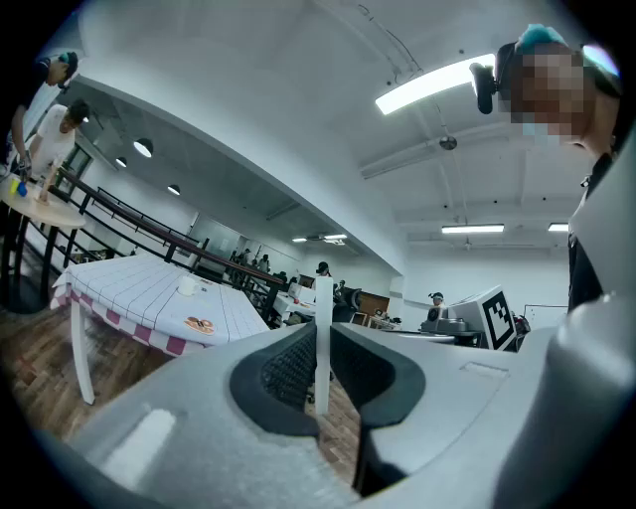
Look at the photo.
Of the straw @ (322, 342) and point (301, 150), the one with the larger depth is point (301, 150).
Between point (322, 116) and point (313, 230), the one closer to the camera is point (322, 116).
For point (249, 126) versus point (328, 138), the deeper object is point (328, 138).
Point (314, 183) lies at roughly 2.01m from the camera.
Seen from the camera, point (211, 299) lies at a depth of 0.80m.
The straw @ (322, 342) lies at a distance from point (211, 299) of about 1.01m.
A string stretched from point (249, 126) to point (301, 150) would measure 0.76m.
